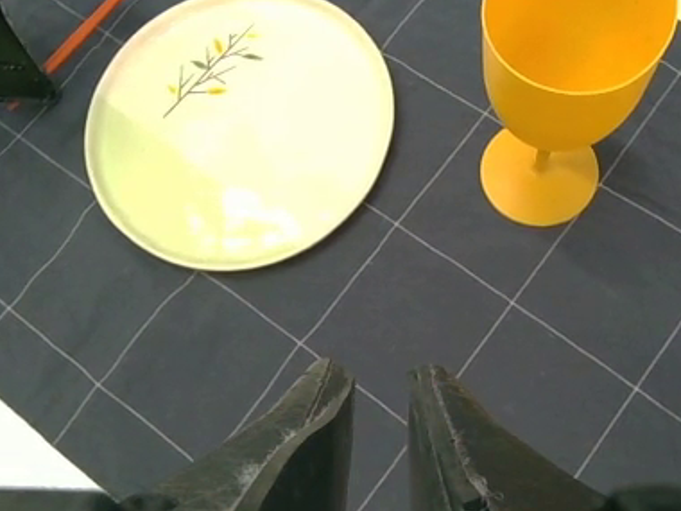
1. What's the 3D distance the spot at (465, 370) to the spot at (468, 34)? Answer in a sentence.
Going straight from the spot at (465, 370) to the spot at (468, 34) covers 23.1 centimeters.
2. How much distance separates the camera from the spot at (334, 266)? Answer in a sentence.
The depth of the spot at (334, 266) is 44.7 centimeters.
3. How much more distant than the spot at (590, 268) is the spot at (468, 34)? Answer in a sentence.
From the viewpoint, the spot at (468, 34) is farther than the spot at (590, 268) by approximately 6.4 centimeters.
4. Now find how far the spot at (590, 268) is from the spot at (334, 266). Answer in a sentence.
A string stretched from the spot at (334, 266) to the spot at (590, 268) would measure 15.8 centimeters.
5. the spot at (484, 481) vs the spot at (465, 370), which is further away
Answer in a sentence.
Between the spot at (484, 481) and the spot at (465, 370), the more distant from the lens is the spot at (465, 370).
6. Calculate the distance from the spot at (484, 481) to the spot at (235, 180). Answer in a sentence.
Measured point to point, the spot at (484, 481) and the spot at (235, 180) are 40.9 centimeters apart.
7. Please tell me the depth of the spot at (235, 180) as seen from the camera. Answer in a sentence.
The range from the camera to the spot at (235, 180) is 47.1 centimeters.
